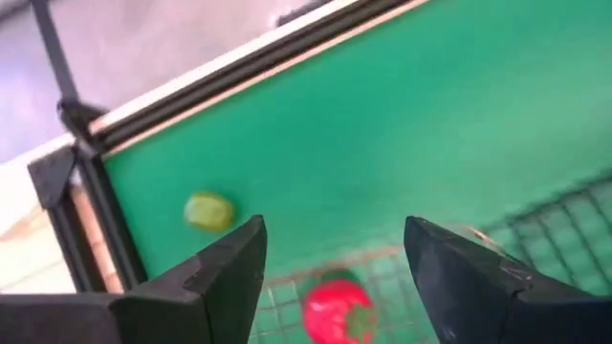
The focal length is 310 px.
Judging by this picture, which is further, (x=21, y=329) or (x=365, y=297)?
(x=365, y=297)

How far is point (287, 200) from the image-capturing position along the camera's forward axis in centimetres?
35.2

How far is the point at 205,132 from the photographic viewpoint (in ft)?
1.210

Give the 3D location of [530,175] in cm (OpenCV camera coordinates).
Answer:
(23.3, 0.0, 32.3)

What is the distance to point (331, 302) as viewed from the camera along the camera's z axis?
0.941ft

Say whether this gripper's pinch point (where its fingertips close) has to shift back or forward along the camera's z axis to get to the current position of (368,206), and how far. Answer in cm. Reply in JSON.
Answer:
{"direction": "forward", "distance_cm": 23.2}

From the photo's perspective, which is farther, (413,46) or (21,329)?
(413,46)

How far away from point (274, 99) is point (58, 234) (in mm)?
299

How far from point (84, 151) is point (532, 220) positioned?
1.639ft

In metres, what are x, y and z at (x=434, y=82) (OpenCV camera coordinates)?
(0.139, -0.102, 0.340)

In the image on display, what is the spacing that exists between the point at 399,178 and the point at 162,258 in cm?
29.1

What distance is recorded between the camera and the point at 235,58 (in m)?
0.353

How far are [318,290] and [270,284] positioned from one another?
0.072 m

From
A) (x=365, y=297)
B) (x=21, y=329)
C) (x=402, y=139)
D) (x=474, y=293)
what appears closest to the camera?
(x=21, y=329)

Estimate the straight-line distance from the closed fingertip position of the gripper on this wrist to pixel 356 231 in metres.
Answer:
0.239

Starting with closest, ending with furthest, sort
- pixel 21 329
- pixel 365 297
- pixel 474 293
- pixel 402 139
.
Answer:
pixel 21 329
pixel 474 293
pixel 365 297
pixel 402 139

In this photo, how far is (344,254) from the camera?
34.1cm

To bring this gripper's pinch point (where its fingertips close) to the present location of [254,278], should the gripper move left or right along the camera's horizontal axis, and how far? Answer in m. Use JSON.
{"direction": "left", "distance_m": 0.026}

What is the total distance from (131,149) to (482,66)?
419 millimetres

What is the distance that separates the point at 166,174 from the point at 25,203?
19.2cm

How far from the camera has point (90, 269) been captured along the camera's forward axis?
36.3 centimetres

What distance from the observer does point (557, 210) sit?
319mm

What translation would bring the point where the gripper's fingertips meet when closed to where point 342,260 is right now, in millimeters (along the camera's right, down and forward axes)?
(27, 75, 232)

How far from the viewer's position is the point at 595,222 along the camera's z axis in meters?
0.315

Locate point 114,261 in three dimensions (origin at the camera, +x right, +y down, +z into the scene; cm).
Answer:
(-22.3, 9.9, 35.2)

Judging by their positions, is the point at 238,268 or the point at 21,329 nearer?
the point at 21,329

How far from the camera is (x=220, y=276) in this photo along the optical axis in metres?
0.065
